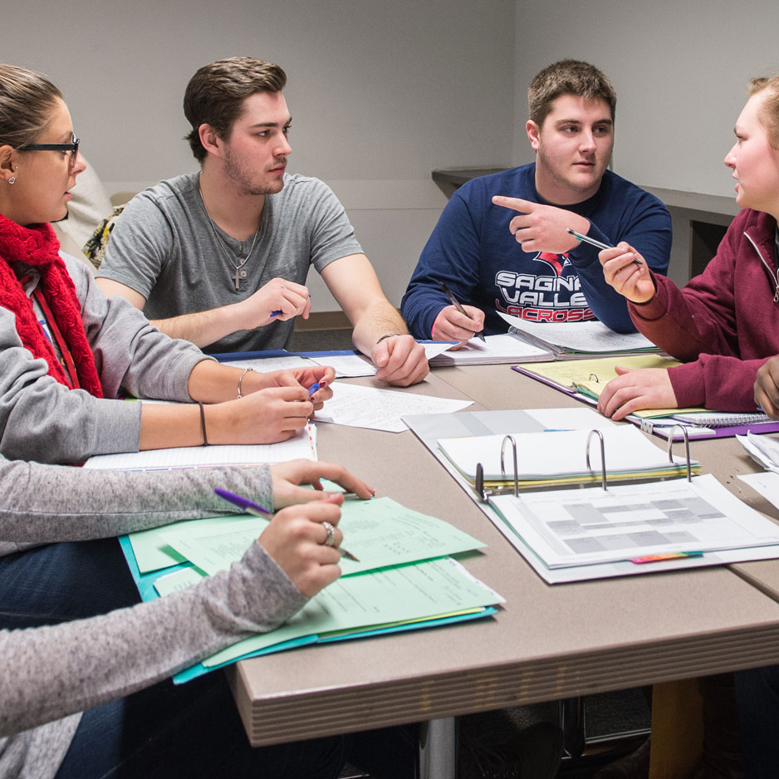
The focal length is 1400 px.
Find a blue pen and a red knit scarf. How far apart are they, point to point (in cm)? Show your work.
Blue pen: pixel (264, 511), depth ~ 138.9 cm
Red knit scarf: pixel (3, 284), depth ~ 171.4 cm
Gap across the image ~ 43.2 cm
Depth gap = 171.4 - 138.9 = 32.5 cm
Total distance = sqrt(gap across the image**2 + depth gap**2) = sqrt(43.2**2 + 32.5**2) = 54.1 cm
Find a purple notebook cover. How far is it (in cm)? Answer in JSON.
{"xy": [693, 435], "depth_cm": 168.7}
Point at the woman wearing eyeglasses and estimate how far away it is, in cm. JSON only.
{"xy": [48, 307], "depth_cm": 185.3}
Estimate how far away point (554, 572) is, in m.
1.258
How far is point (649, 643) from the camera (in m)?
1.142
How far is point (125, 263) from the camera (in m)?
2.434
